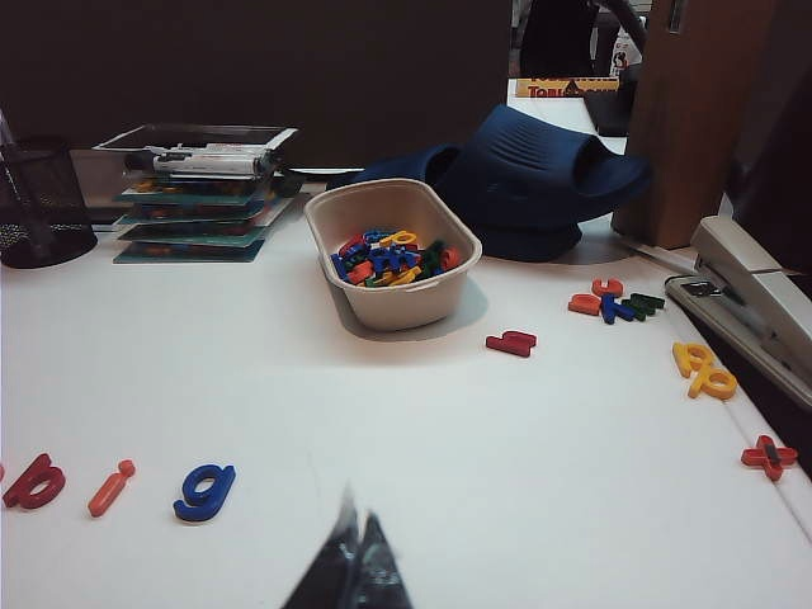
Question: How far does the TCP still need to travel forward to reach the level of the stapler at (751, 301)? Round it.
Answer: 27 cm

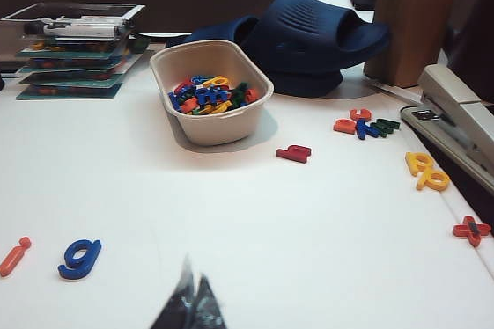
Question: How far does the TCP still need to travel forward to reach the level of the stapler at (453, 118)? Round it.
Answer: 28 cm

